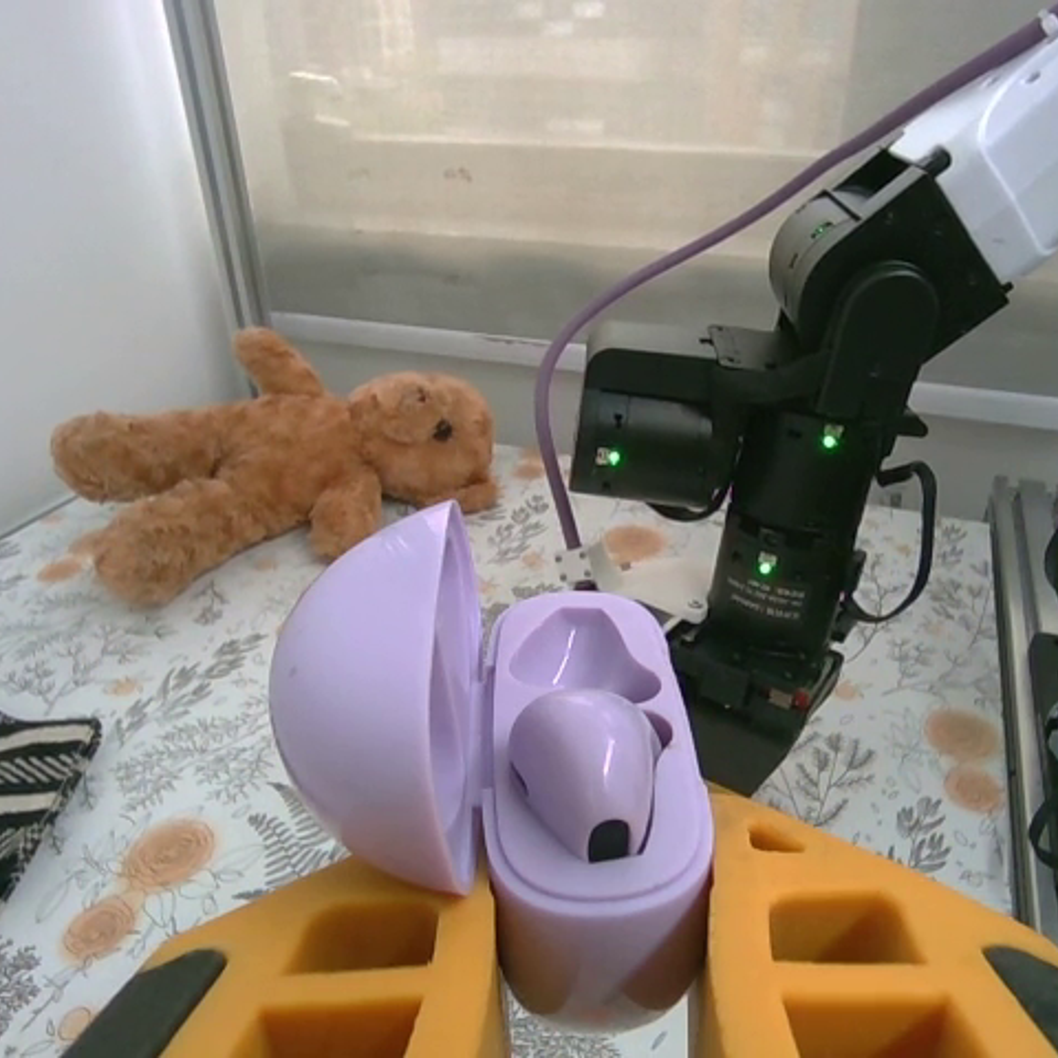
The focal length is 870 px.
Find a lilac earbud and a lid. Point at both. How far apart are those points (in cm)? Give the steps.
Lilac earbud: at (585, 750), depth ≈ 7.3 cm
Lid: at (375, 671), depth ≈ 7.1 cm
Offset across the image ≈ 1.8 cm
Depth offset = 7.3 - 7.1 = 0.2 cm
Distance = √(offset across the image² + depth offset²) = √(1.8² + 0.2²) = 1.8 cm
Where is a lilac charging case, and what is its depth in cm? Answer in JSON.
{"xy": [395, 710], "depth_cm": 6.8}
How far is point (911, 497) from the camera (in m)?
0.77
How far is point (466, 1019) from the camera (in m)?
0.06
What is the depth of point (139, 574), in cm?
54.4
